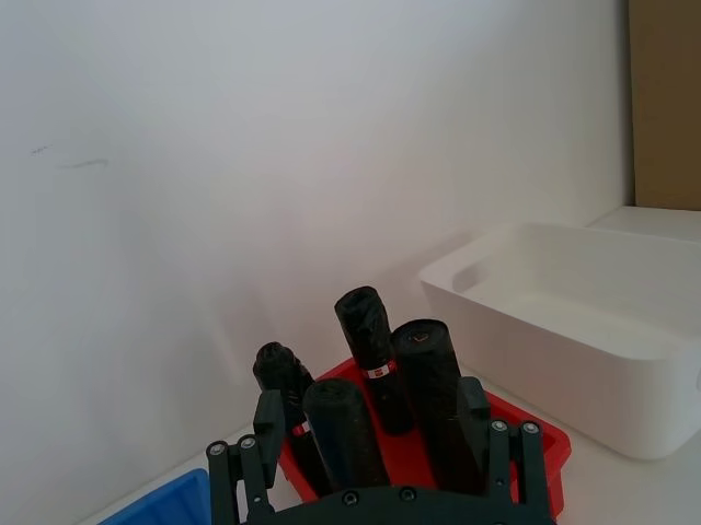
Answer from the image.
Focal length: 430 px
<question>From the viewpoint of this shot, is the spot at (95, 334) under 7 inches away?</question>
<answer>No</answer>
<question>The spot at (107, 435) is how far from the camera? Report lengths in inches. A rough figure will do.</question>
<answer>18</answer>
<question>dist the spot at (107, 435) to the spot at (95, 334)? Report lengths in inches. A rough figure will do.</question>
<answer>5</answer>
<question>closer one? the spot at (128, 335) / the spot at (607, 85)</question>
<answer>spot at (128, 335)</answer>
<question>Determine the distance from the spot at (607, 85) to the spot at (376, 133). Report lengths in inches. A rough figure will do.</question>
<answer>19</answer>
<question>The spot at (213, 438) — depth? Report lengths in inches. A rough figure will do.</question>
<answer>20</answer>
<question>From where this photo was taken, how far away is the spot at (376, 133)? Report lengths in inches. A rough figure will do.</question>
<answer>22</answer>
